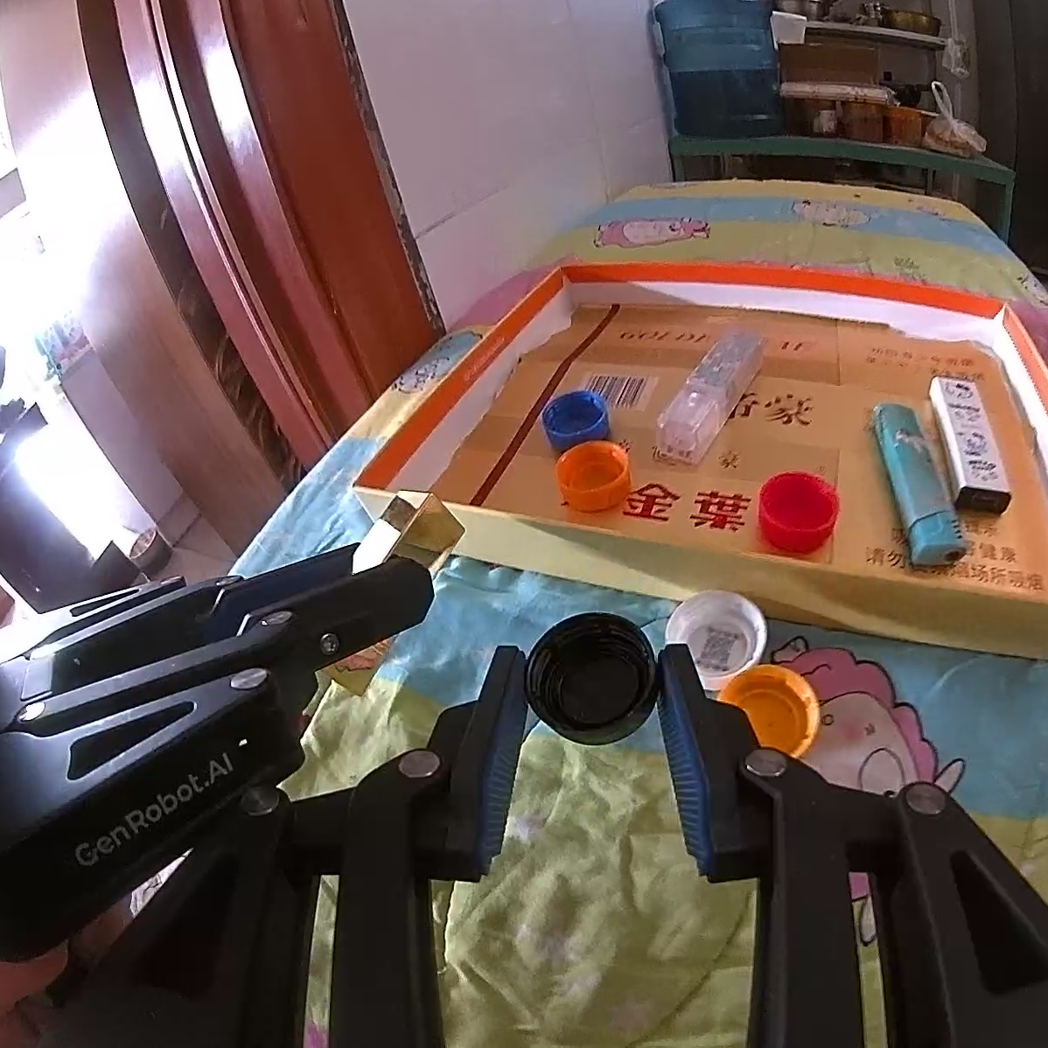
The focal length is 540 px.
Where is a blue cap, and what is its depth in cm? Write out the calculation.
Location: (573, 418)
Edge pixels: (543, 428), (606, 410)
Span in pixels = √((606 − 543)² + (428 − 410)²) = 66 px
True span ≈ 3.1 cm
Distance from the camera = focal length × true span ÷ span in pixels = 540 × 3.1 ÷ 66 = 25.4 cm
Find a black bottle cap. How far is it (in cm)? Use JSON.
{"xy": [592, 670], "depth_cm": 11.9}
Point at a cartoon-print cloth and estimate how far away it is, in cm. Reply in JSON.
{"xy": [588, 959], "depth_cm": 10.8}
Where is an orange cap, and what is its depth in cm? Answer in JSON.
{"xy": [777, 698], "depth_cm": 14.6}
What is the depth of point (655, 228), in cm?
48.8
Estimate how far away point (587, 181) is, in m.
0.60
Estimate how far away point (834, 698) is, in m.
0.15
